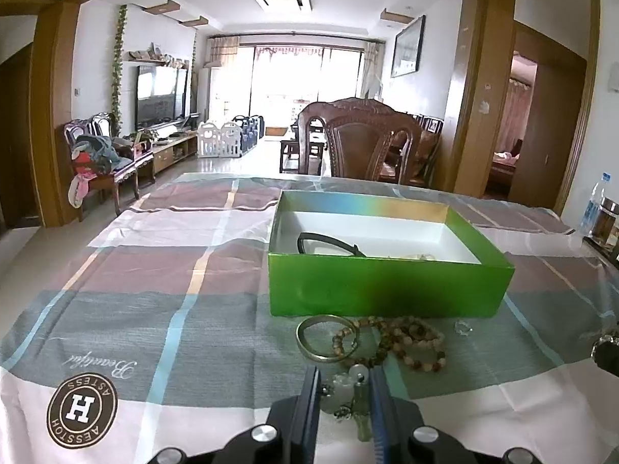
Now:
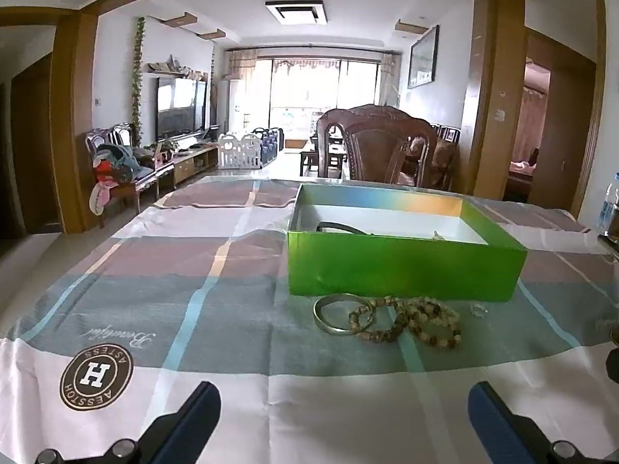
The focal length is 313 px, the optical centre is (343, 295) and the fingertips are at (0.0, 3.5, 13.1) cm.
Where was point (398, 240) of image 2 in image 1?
[383, 261]
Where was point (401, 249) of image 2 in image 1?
[386, 270]
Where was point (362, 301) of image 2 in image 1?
[345, 322]
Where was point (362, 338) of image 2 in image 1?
[346, 365]
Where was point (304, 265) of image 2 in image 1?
[286, 286]
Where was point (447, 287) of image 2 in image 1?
[432, 305]
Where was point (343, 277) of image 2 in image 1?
[325, 294]
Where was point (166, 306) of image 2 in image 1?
[146, 330]
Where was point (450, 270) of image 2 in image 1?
[435, 289]
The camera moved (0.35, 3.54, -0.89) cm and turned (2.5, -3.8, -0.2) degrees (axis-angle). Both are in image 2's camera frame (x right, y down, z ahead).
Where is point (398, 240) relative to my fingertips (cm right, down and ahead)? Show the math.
Same point in image 1: (383, 261)
Lens distortion: small
Corrected for the turn = (383, 261) rotated by (-2.5, 3.8, 0.2) degrees = (404, 275)
Shift in y = 275 - 240 = 35 px
Pixels from centre = 275 - 295 = -20 px
Depth = (focal length * move down - pixels from centre * move ahead) / shift = (313 * 3.54 - (-20) * (-0.89)) / 35 = (1108.02 - 17.8) / 35 = 1090.22 / 35 = 31.1 cm
Right of the camera ≈ 5.6 cm
Down from the camera ≈ -5.6 cm
Offset = (right, down, depth) - fingertips = (5.6, -5.6, 31.1) - (0.0, 3.5, 13.1) = (5.6, -9.1, 18.0) cm
Is that point where the fingertips would close? no
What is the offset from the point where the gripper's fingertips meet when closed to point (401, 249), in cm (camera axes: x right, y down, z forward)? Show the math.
Same point in image 1: (386, 270)
Lens distortion: small
Corrected for the turn = (386, 270) rotated by (-2.5, 3.8, 0.2) degrees = (407, 284)
Shift in y = 284 - 249 = 35 px
Pixels from centre = 284 - 295 = -11 px
Depth = (focal length * move down - pixels from centre * move ahead) / shift = (313 * 3.54 - (-11) * (-0.89)) / 35 = (1108.02 - 9.79) / 35 = 1098.23 / 35 = 31.4 cm
Right of the camera ≈ 6.0 cm
Down from the camera ≈ -4.7 cm
Offset = (right, down, depth) - fingertips = (6.0, -4.7, 31.4) - (0.0, 3.5, 13.1) = (6.0, -8.2, 18.3) cm
Is that point where the fingertips would close? no
